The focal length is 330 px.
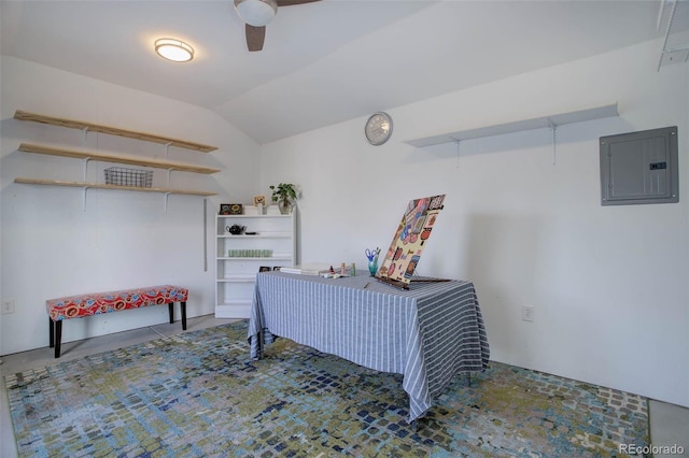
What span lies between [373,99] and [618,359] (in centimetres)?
295

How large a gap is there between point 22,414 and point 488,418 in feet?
9.02

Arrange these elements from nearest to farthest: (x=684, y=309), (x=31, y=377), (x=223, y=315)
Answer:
1. (x=684, y=309)
2. (x=31, y=377)
3. (x=223, y=315)

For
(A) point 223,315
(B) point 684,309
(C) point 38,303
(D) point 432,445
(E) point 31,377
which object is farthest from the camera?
(A) point 223,315

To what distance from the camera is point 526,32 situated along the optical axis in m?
2.30

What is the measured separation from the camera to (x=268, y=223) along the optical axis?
4.58 metres

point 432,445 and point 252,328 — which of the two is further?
point 252,328

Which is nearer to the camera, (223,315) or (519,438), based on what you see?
(519,438)

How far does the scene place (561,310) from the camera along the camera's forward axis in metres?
2.51

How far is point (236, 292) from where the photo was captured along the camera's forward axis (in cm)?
448

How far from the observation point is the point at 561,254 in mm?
2518

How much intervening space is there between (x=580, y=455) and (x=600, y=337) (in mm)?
1056

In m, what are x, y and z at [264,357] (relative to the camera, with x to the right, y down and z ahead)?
(-0.69, 1.10, 2.86)

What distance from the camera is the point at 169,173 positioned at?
13.1 ft

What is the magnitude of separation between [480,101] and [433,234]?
1.24 m

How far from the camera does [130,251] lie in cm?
370

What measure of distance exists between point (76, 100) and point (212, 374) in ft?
9.98

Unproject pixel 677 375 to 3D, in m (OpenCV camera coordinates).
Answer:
(2.10, 0.93, 2.10)

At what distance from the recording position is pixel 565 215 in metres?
2.50

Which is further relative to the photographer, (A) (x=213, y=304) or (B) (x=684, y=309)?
(A) (x=213, y=304)

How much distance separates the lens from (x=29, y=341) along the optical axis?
309cm

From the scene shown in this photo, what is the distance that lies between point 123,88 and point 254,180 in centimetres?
187

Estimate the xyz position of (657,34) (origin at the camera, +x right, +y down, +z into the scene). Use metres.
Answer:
(2.01, -1.25, 2.14)
